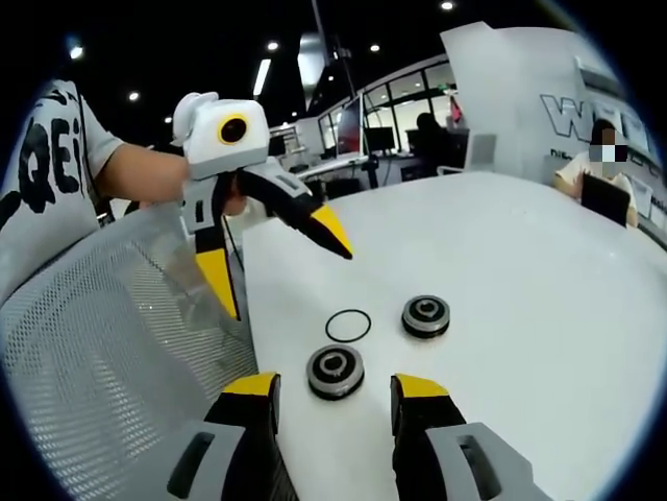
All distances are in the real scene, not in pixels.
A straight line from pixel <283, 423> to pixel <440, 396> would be 11.3 centimetres long.
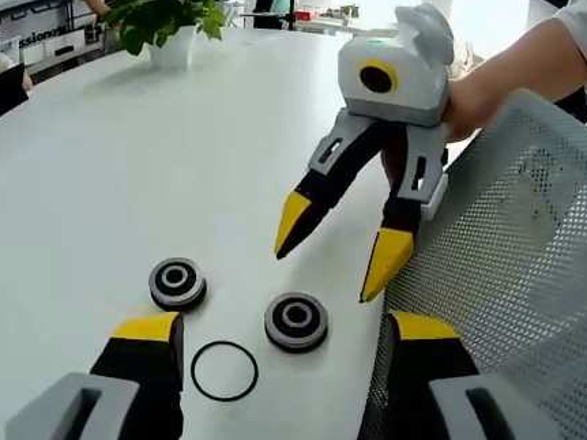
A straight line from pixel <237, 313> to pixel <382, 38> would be 21.3 centimetres long.
